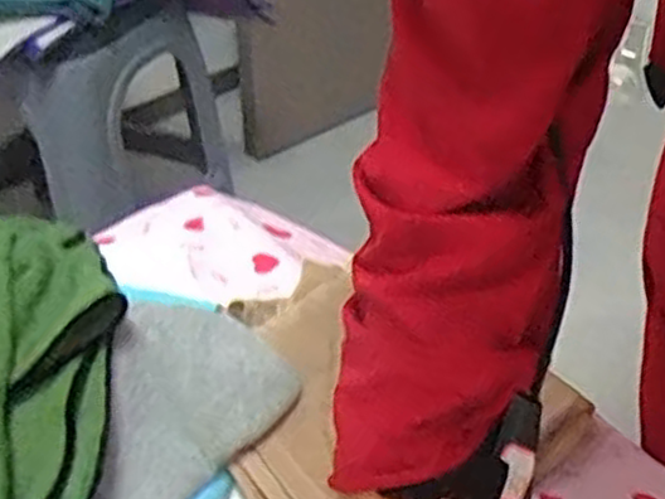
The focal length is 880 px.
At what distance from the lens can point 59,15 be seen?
1.048 metres

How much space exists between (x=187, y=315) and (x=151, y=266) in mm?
167

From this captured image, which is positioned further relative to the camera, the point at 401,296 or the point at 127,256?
the point at 127,256

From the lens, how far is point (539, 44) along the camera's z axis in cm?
30.6

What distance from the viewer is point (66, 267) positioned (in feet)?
1.603

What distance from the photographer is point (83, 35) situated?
101.8 centimetres

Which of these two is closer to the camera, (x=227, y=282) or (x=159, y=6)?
(x=227, y=282)

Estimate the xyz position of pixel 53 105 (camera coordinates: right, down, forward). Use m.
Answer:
(-0.310, -0.159, 1.005)

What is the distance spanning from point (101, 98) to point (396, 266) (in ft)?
2.598

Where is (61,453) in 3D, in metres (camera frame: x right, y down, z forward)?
(-0.133, 0.100, 0.434)

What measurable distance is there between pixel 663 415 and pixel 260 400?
0.855ft

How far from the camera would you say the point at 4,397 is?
0.422m

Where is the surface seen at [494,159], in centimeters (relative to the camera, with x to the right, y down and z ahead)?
(6.2, -3.4, 33.6)

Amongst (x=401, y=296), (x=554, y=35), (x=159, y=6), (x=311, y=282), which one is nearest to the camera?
(x=554, y=35)

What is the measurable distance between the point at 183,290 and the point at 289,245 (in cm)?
9.3

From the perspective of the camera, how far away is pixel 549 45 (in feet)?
1.003

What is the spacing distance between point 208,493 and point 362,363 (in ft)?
0.508

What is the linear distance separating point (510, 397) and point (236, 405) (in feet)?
0.544

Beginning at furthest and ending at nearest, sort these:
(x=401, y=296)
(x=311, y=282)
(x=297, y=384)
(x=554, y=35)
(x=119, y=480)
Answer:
1. (x=311, y=282)
2. (x=297, y=384)
3. (x=119, y=480)
4. (x=401, y=296)
5. (x=554, y=35)

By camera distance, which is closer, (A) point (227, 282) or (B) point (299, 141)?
(A) point (227, 282)

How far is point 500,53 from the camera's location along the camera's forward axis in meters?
0.313

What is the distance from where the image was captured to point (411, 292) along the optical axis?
1.215ft

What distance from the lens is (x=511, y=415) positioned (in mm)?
408
